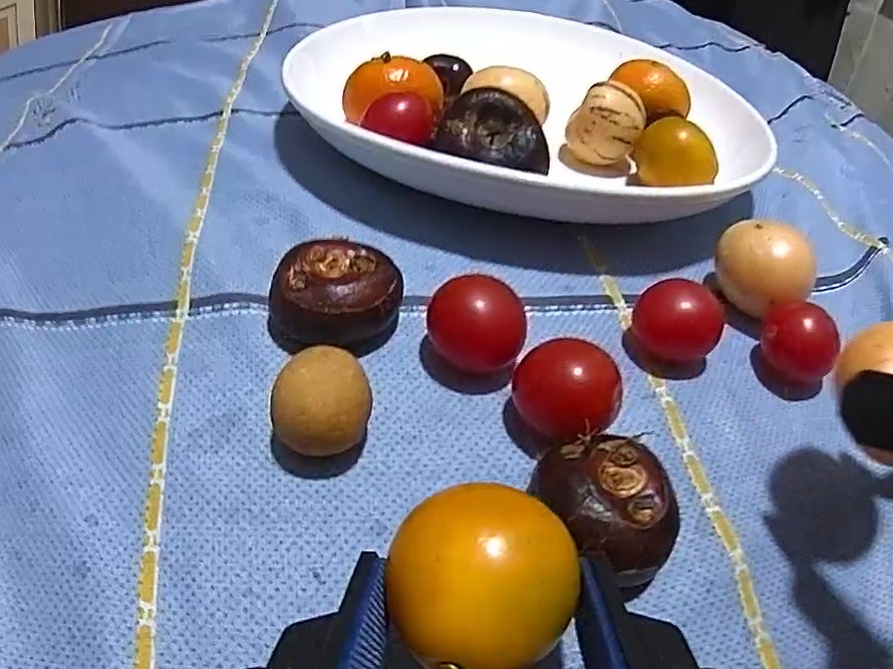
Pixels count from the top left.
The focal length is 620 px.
With depth measured from the camera, does `depth(the smooth round yellow-orange tomato at (x=480, y=575)) > depth(the dark purple fruit at (x=491, y=126))` hold?

no

With fake shallow focus locked on the nearest part of the scene, which of the dark purple fruit at (x=491, y=126) or the smooth round yellow-orange tomato at (x=480, y=575) would look crisper?

the smooth round yellow-orange tomato

Sorting by position in the frame with the highest in the image listed first, which of the smooth round yellow-orange tomato at (x=480, y=575) or the dark purple fruit at (x=491, y=126) comes first?

the dark purple fruit

